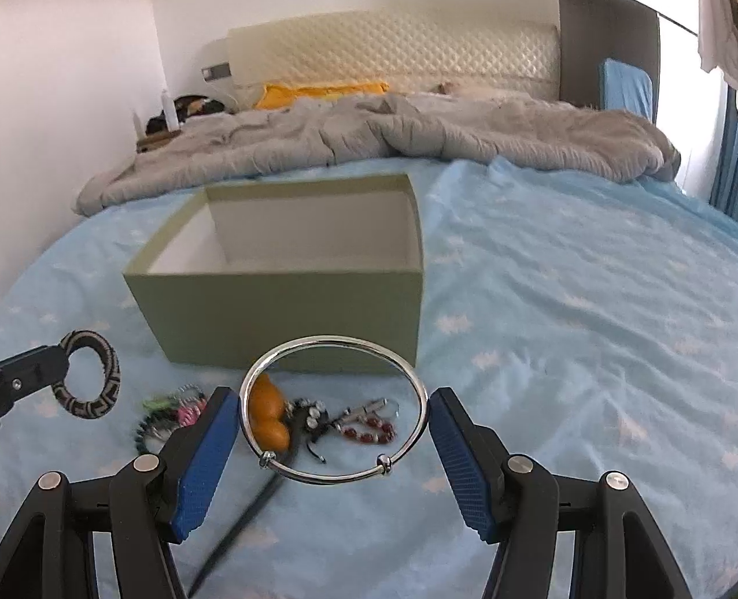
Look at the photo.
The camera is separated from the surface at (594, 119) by 76.6 centimetres.
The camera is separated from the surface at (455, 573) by 15.7 centimetres.
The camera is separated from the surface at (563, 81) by 142.2 centimetres.
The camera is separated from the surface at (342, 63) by 144.6 centimetres.
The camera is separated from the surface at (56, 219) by 92.1 centimetres.
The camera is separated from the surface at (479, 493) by 7.1 centimetres.
